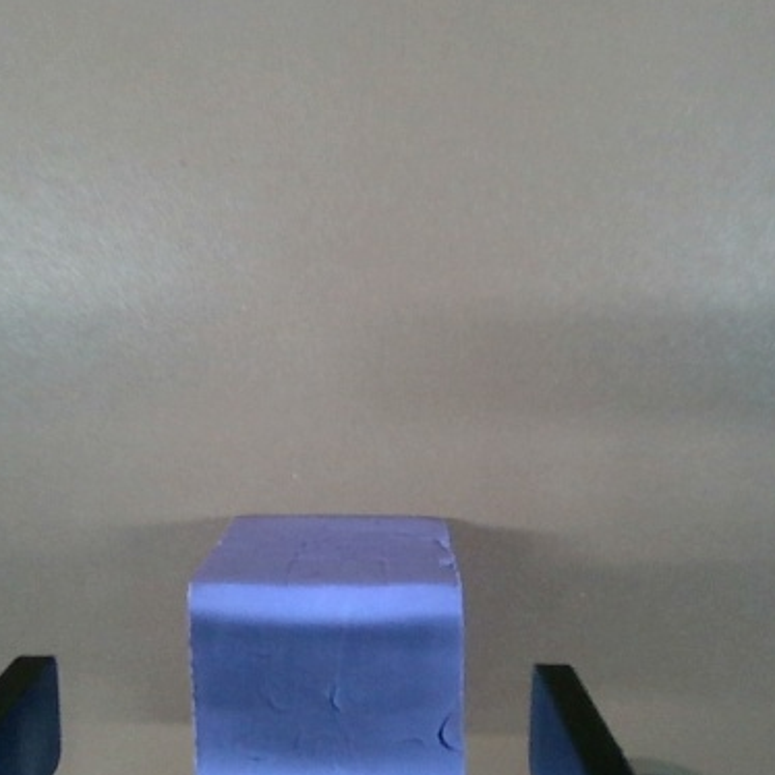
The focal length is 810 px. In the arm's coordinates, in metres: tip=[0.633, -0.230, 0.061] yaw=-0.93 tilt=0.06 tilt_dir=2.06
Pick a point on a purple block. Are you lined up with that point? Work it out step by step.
Purple block: pixel (328, 618)
Where the gripper would land: (299, 690)
Offset right in the picture ≈ 0.006 m
Offset up in the picture ≈ 0.017 m
Picture right, in the arm's axes = (cos(yaw), sin(yaw)) = (cos(-0.93), sin(-0.93)) = (0.598, -0.802)
Picture up, in the arm's axes = (-sin(yaw), cos(yaw)) = (0.802, 0.598)
Move = offset right × picture right + offset up × picture up = 0.006 × (0.598, -0.802) + 0.017 × (0.802, 0.598) = (0.017, 0.005) m
Goal = tip + move = (0.633, -0.230) + (0.017, 0.005) = (0.650, -0.225) m
Distance to move = √(0.017² + 0.005²) = 0.018 m
Lined up (within 0.02 m)? 0.018 < 0.02, so yes
